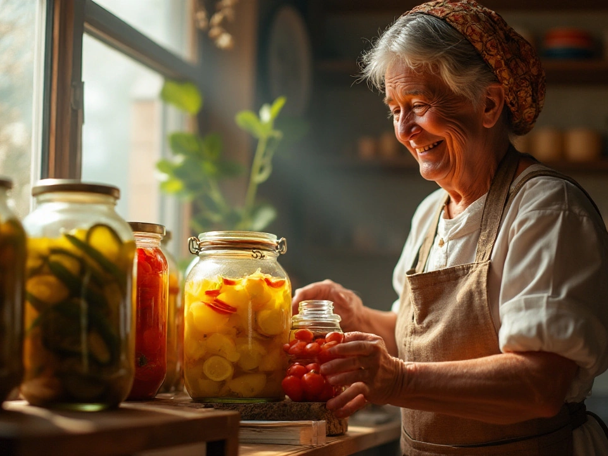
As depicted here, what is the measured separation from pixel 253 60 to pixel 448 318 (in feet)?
6.05

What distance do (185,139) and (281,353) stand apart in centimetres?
133

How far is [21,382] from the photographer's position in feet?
2.75

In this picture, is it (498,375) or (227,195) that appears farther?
(227,195)

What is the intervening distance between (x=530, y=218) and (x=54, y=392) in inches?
29.5

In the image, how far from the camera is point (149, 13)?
2.47 meters

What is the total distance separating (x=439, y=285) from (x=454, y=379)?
0.88ft

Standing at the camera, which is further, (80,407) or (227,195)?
(227,195)

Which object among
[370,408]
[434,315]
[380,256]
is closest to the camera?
[434,315]

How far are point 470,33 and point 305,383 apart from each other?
0.67 metres

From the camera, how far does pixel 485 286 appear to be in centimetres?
123

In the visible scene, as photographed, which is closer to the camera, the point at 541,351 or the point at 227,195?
the point at 541,351

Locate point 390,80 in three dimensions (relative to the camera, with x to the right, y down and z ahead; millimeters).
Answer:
(162, -275, 1384)

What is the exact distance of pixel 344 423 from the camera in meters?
1.34

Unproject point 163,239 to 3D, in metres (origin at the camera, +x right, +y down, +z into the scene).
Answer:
(-0.27, 0.02, 1.45)

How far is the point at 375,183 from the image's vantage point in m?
3.64

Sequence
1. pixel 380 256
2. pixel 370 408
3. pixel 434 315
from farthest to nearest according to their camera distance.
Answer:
pixel 380 256
pixel 370 408
pixel 434 315

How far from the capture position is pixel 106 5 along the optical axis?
2127 mm

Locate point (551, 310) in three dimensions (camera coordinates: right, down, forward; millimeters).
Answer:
(359, 120, 1072)

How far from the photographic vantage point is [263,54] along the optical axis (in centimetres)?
297

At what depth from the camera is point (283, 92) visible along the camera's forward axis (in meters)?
3.10

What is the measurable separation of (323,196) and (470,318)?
95.5 inches

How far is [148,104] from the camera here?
2530mm
